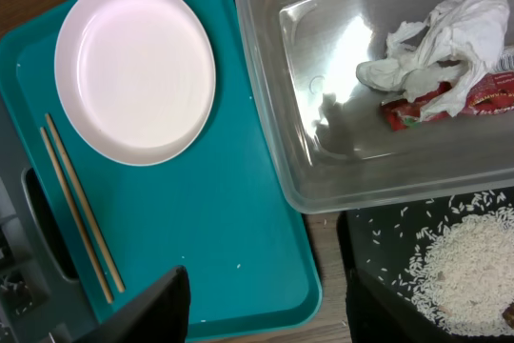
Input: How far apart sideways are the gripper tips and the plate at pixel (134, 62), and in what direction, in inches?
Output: Left: 5.6 in.
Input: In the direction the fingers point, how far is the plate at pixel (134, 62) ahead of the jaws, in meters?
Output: 0.274 m.
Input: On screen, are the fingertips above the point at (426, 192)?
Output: No.
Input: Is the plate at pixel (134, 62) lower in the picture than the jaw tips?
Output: No.
